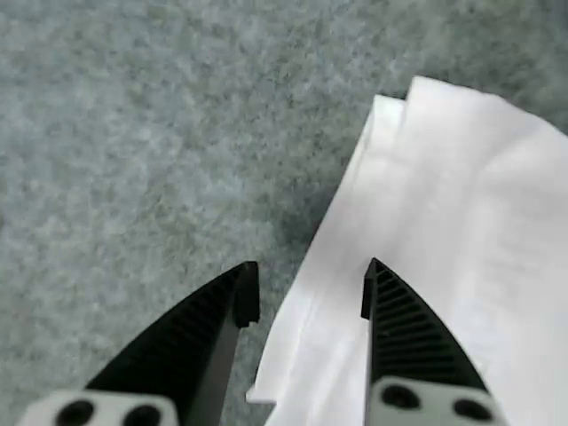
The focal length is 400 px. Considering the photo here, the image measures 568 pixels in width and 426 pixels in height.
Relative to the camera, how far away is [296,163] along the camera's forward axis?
0.126 meters

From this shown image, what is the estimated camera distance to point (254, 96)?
0.118 meters

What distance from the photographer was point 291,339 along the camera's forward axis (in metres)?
0.149

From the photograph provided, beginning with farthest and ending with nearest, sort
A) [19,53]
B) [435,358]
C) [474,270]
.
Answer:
1. [474,270]
2. [19,53]
3. [435,358]

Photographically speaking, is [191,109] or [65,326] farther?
[65,326]

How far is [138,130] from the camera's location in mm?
121

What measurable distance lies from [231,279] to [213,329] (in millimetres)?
24

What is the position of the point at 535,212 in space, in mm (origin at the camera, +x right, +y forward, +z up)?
(83, 128, -1)

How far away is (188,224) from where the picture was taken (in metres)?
0.133

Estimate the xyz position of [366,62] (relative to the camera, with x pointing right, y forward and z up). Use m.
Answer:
(0.027, 0.116, 0.042)

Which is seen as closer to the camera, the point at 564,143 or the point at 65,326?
the point at 564,143

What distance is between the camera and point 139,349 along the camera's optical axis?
9.0cm

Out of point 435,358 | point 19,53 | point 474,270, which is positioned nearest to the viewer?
point 435,358

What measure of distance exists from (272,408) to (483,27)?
0.153 m

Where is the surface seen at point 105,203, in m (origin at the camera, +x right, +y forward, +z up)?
(-0.054, 0.130, 0.002)

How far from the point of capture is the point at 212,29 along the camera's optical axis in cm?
11.2

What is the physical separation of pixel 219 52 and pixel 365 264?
0.267 ft

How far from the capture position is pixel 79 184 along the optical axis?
0.128 m

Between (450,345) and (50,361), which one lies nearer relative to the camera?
(450,345)

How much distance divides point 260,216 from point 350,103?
0.045 m

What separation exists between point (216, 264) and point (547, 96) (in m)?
0.115

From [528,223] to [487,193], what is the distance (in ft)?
0.058

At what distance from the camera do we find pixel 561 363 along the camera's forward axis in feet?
0.482
